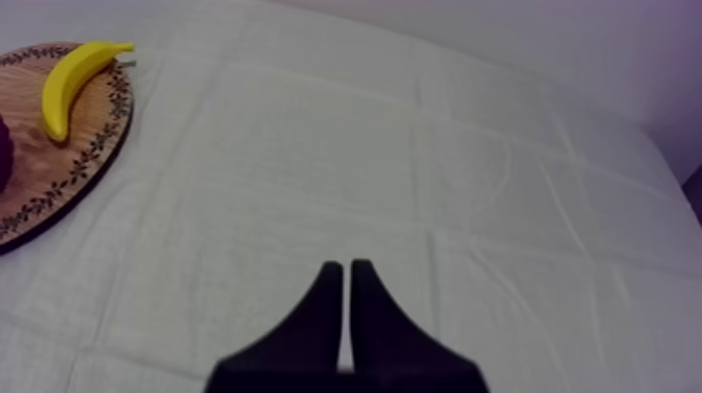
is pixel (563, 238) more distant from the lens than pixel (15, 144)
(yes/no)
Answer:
yes
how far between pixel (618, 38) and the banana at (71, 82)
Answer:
80.3 centimeters
